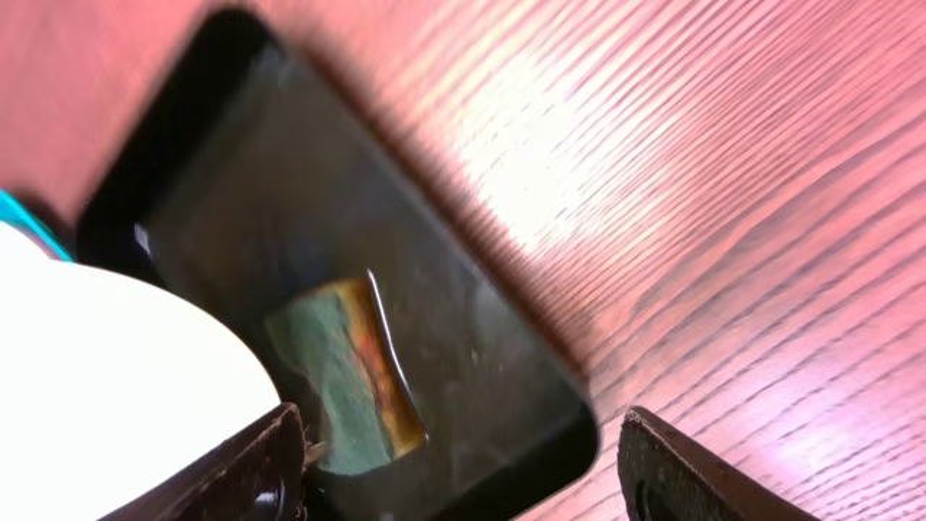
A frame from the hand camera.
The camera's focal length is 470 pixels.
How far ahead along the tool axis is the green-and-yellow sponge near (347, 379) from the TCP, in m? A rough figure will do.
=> The green-and-yellow sponge near (347, 379) is 0.12 metres ahead.
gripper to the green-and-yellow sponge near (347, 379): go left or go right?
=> Pretty sure it's left.
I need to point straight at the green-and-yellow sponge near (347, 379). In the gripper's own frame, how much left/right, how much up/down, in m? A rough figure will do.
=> It's 0.06 metres to the left and 0.08 metres down.
